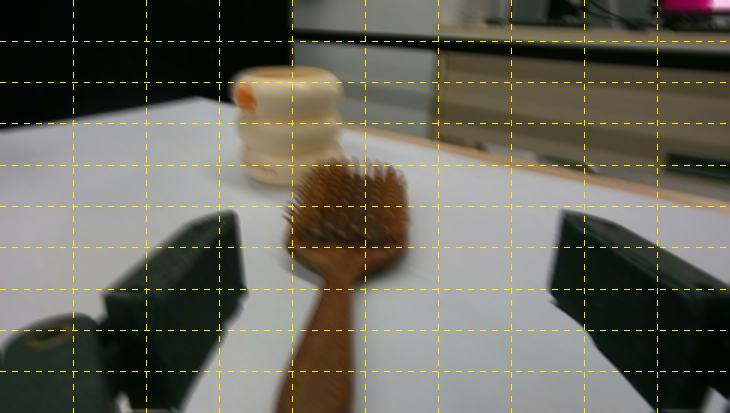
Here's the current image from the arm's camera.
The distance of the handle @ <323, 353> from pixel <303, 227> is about one hundred five millimetres.
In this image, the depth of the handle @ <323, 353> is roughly one hundred sixty-six millimetres.
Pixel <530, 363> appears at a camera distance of one hundred eighty-three millimetres.
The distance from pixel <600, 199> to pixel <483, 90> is one thousand one hundred eighty-two millimetres.
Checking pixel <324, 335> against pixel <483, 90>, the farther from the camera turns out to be pixel <483, 90>.
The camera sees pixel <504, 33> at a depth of one thousand two hundred ninety-one millimetres.
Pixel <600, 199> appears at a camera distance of three hundred fifty-three millimetres.
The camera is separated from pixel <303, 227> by two hundred fifty-five millimetres.
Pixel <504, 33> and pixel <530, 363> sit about one thousand three hundred fifty-nine millimetres from each other.
